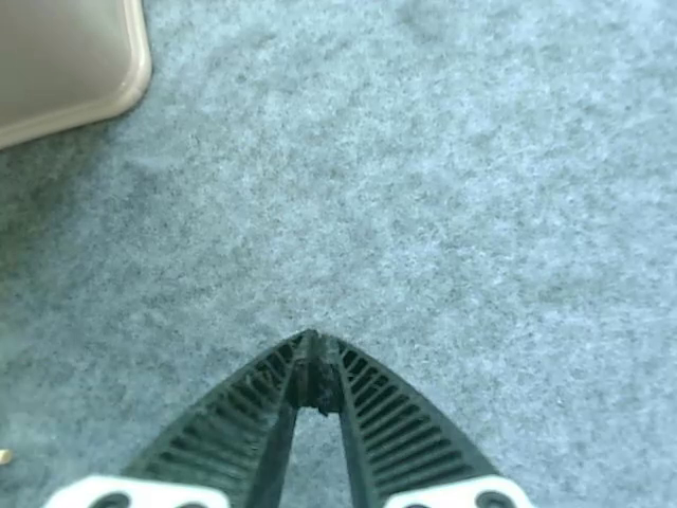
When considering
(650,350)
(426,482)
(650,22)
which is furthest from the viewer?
(650,22)

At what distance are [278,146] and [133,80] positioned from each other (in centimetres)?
5.8

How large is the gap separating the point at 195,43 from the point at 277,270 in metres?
0.092

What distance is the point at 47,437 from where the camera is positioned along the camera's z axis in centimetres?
14.8

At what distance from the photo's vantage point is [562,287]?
141mm

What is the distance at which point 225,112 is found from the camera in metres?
0.168

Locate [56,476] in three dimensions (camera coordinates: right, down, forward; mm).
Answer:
(-90, 68, 145)

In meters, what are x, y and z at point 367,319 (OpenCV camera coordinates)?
(0.005, 0.020, 0.145)

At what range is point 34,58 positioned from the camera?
143 mm

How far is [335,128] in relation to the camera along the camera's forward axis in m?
0.161

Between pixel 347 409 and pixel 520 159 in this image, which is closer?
pixel 347 409

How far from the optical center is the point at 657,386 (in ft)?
0.433

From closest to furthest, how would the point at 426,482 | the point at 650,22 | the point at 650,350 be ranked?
the point at 426,482 → the point at 650,350 → the point at 650,22

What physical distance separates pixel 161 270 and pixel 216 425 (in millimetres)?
82

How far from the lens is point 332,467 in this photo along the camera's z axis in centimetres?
13.7

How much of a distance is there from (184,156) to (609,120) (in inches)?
5.52

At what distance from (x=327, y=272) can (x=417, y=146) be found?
0.051 metres

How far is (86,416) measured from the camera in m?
0.149

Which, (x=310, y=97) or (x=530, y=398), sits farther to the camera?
(x=310, y=97)

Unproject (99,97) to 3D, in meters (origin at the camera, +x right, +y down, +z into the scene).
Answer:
(-0.087, -0.055, 0.166)

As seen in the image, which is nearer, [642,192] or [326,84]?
[642,192]

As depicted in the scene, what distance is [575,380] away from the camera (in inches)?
5.30

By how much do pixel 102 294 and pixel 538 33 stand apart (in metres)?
0.169
